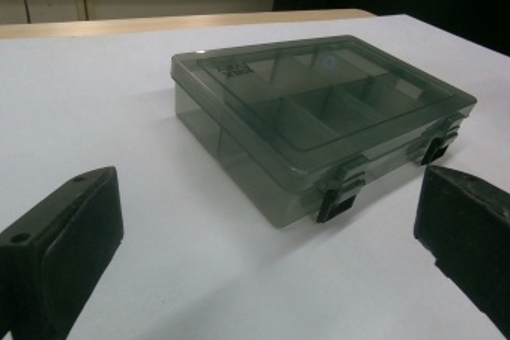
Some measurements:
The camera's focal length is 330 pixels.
Could you tell me the width of the box in centimeters? Answer: Probably around 20.3 centimeters.
camera to the box distance pls
(Unit: centimeters) Answer: Depth: 23.2 centimeters.
